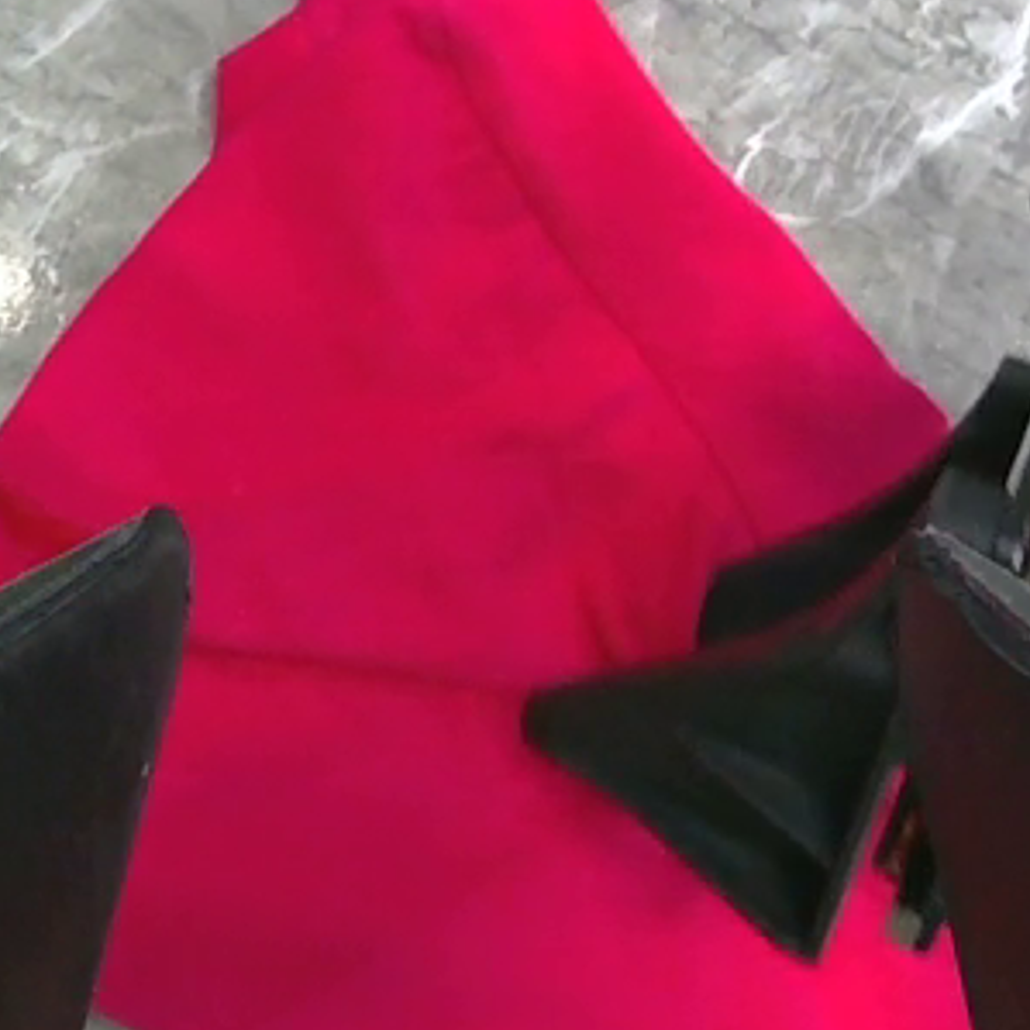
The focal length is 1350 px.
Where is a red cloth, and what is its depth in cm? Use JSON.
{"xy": [463, 359], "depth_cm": 31.9}
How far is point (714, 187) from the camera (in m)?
0.351
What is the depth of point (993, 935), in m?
0.113
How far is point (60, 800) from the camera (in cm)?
11.6
